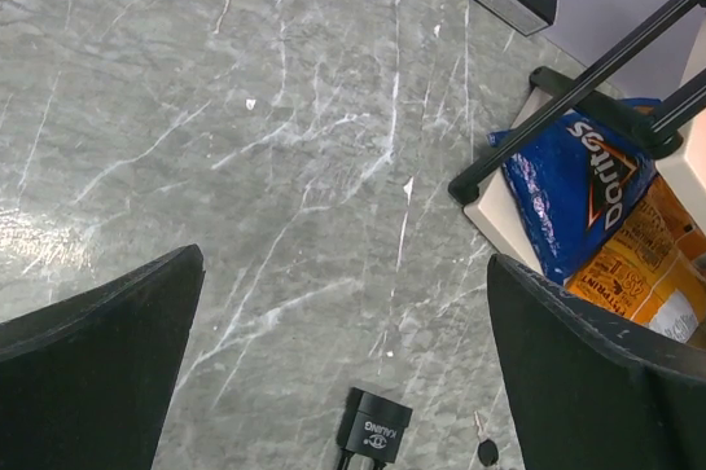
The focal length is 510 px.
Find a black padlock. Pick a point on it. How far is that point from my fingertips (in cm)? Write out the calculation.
Where the fingertips would meet: pixel (343, 261), depth ≈ 14.9 cm
Black padlock: pixel (375, 421), depth ≈ 41.9 cm
Forward = object depth − fingertip depth = 41.9 − 14.9 = 27.0 cm
Right of the fingertips ≈ 1.5 cm
Down from the fingertips ≈ 16.5 cm
Straight-line distance = √(forward² + right² + down²) = √(27.0² + 1.5² + 16.5²) = 31.7 cm
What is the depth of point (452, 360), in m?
0.51
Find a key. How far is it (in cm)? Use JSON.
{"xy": [487, 449], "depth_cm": 50.5}
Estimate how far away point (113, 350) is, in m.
0.10
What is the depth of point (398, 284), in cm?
48.8
